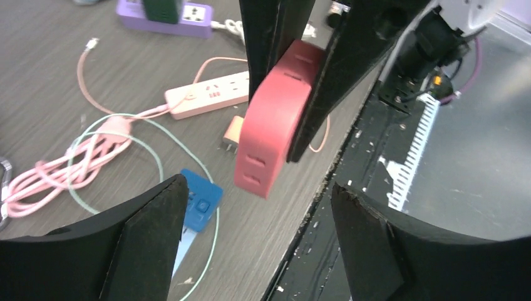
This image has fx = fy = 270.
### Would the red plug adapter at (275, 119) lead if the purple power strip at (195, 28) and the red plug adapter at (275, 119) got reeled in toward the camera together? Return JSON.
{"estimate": "yes"}

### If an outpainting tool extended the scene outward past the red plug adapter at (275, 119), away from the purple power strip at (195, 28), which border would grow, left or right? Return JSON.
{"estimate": "right"}

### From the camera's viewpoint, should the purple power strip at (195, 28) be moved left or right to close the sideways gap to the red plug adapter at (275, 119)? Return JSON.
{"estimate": "right"}

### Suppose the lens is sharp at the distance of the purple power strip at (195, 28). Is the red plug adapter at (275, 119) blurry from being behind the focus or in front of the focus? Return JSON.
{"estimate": "in front of the focus"}

